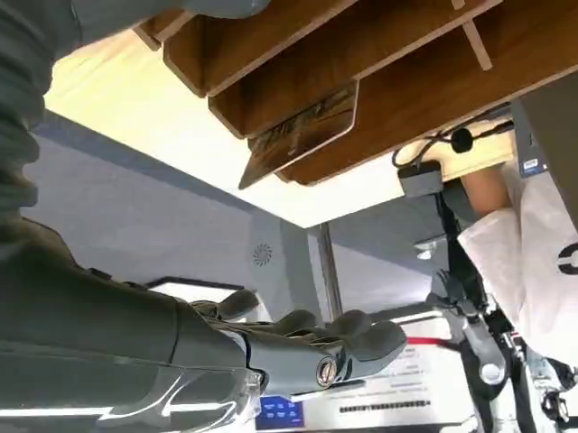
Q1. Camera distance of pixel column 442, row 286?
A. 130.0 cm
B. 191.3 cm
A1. B

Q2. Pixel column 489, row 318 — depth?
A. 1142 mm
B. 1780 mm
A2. B

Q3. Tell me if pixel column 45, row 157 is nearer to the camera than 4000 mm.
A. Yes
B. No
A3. A

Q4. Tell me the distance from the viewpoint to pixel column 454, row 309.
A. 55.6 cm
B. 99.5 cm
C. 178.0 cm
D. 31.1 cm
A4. C

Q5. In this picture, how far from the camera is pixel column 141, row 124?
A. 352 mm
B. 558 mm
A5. A

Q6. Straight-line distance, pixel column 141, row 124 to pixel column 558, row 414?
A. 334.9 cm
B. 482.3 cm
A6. B

